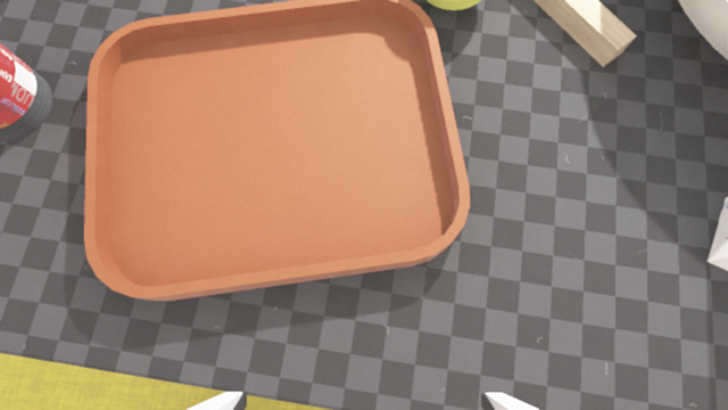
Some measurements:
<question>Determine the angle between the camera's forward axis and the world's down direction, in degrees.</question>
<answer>Around 16 deg</answer>
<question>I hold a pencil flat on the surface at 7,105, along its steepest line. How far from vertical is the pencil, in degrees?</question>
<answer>Around 0 deg</answer>
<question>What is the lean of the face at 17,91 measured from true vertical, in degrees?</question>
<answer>Around 0 deg</answer>
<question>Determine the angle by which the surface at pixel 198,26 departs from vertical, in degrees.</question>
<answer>Around 0 deg</answer>
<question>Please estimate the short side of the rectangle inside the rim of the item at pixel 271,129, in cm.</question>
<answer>Around 16 cm</answer>
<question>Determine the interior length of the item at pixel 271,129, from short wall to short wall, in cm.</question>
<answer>Around 20 cm</answer>
